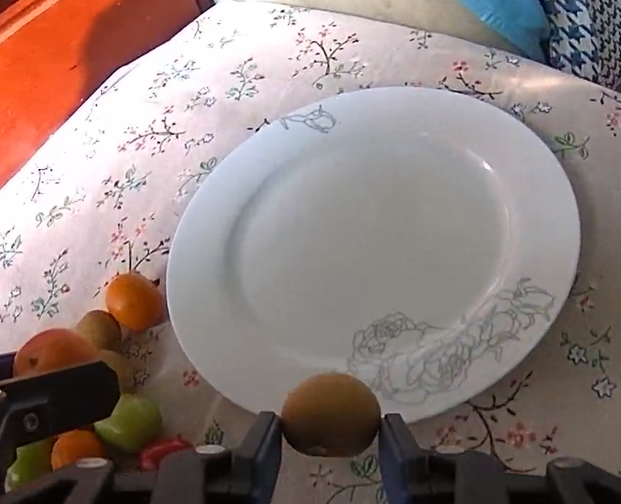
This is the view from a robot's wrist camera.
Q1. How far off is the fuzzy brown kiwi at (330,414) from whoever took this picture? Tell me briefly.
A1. About 5.4 in.

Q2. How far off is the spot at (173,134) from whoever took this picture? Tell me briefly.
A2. About 14.8 in.

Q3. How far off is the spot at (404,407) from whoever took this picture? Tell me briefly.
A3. About 7.7 in.

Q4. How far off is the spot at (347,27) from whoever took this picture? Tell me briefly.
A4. About 15.1 in.

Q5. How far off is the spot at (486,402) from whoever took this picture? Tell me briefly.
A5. About 8.0 in.

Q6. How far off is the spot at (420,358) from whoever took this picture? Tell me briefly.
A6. About 8.3 in.

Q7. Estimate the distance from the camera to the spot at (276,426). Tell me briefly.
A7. The depth is 5.0 in.

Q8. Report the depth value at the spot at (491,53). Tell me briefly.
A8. Somewhere near 12.7 in.

